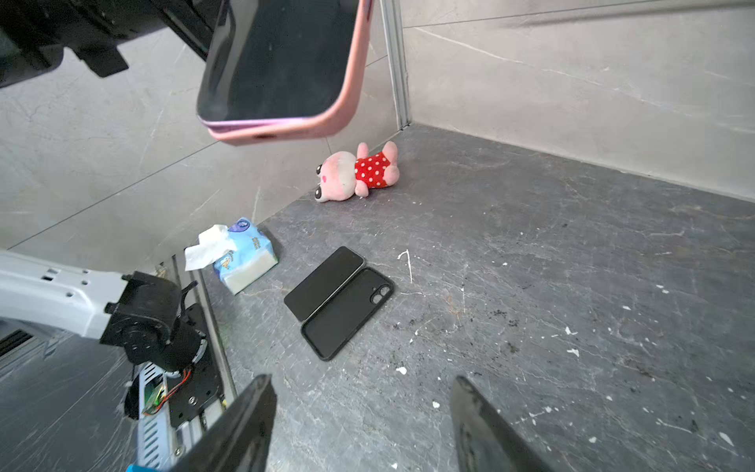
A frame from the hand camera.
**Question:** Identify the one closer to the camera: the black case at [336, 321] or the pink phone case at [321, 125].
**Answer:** The pink phone case

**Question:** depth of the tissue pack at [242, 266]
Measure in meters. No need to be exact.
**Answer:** 0.49 meters

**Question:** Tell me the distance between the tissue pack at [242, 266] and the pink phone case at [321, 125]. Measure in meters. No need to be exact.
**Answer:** 0.45 meters

